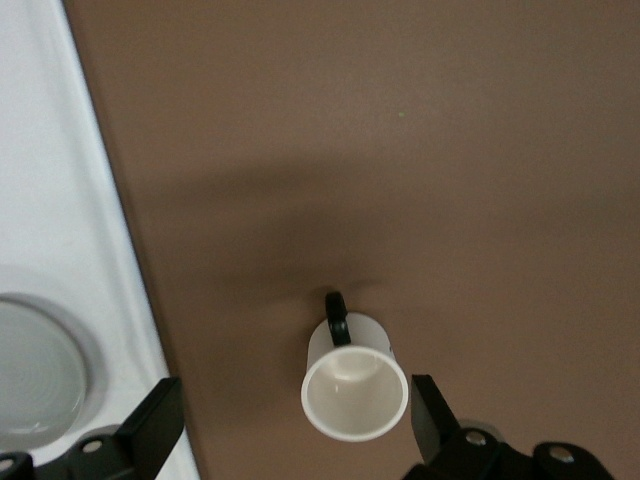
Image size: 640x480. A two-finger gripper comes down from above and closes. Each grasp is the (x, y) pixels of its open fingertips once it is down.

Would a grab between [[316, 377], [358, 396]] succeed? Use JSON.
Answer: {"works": false, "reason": "too_narrow"}

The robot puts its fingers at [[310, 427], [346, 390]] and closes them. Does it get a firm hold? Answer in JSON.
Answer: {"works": true}

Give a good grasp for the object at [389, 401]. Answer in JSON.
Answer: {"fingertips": [[345, 373], [411, 394]]}

